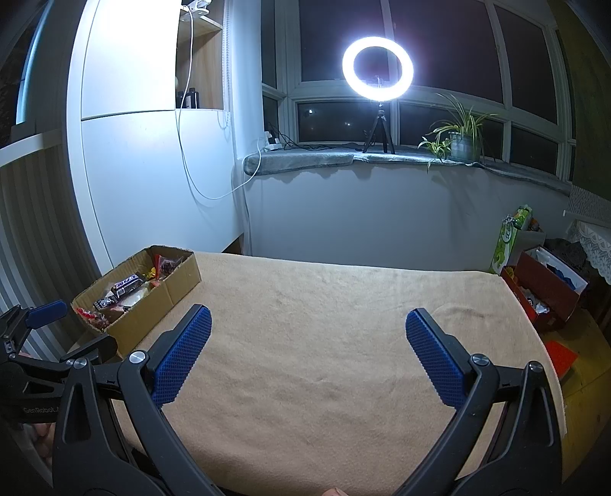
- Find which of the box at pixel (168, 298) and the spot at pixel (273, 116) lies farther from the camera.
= spot at pixel (273, 116)
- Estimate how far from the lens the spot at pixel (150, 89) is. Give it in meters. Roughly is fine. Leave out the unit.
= 0.41
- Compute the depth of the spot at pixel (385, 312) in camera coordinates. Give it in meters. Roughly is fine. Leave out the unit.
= 0.36
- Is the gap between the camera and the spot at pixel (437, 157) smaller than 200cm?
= Yes
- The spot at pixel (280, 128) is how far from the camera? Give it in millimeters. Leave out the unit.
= 1473
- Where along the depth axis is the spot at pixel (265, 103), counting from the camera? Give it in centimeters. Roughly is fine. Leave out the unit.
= 122
